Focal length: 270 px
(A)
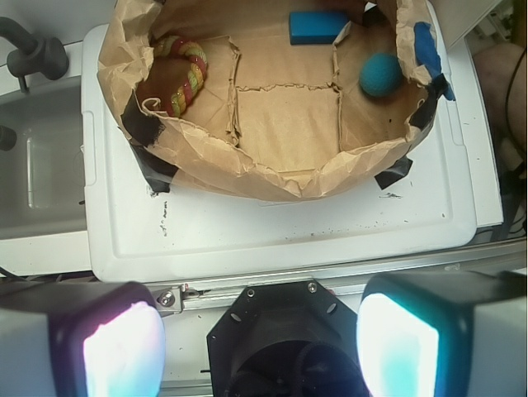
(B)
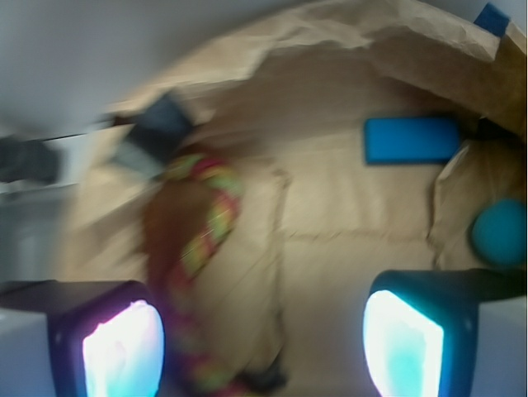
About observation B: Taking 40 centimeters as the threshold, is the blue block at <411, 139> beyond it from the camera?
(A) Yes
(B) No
(B) No
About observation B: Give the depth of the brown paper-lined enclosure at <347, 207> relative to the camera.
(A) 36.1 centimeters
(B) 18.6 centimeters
(B) 18.6 centimeters
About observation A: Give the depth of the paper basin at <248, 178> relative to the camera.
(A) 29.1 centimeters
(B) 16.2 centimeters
(B) 16.2 centimeters
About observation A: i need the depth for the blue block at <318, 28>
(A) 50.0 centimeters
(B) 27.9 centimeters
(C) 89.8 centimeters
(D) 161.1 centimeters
(B) 27.9 centimeters
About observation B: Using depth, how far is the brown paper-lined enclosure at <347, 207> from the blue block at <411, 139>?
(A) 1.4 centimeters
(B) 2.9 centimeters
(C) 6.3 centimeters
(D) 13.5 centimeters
(C) 6.3 centimeters
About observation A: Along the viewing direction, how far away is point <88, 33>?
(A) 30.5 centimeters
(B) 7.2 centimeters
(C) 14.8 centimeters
(A) 30.5 centimeters
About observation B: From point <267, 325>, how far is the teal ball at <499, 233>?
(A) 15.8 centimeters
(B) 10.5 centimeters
(A) 15.8 centimeters
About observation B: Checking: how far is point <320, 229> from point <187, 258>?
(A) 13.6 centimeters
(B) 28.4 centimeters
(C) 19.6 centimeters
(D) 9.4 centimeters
(D) 9.4 centimeters
